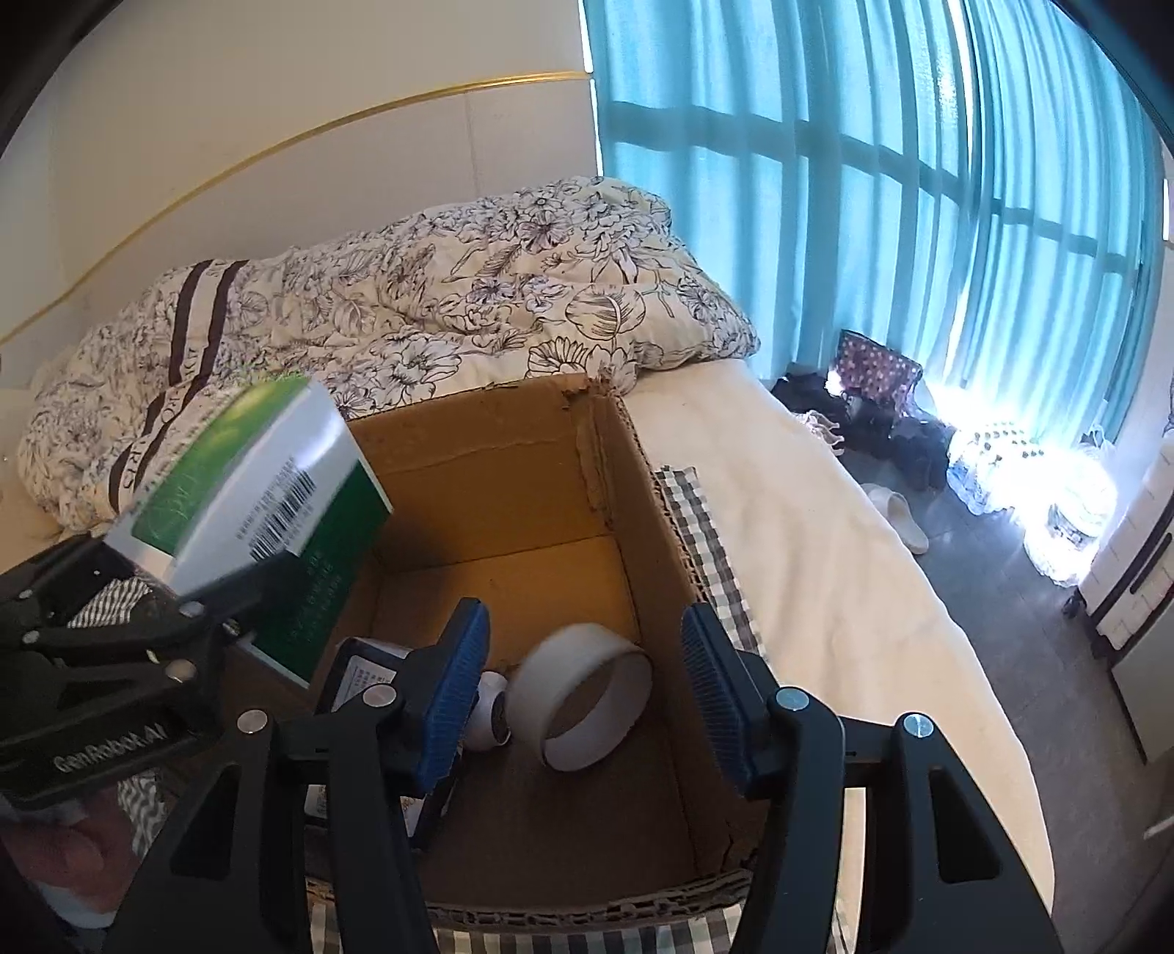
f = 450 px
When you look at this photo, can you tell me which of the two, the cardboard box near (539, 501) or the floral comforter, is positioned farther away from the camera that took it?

The floral comforter.

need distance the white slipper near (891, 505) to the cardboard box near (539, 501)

Approximately 124.6 centimeters.

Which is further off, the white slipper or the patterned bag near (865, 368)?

The patterned bag.

